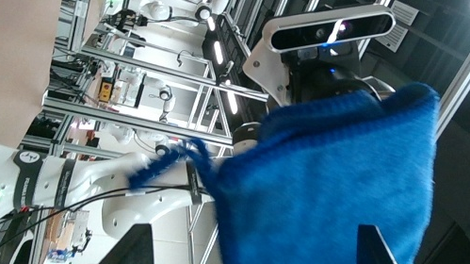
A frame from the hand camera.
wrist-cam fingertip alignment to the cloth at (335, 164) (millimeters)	right 39, then up 32
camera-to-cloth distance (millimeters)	186
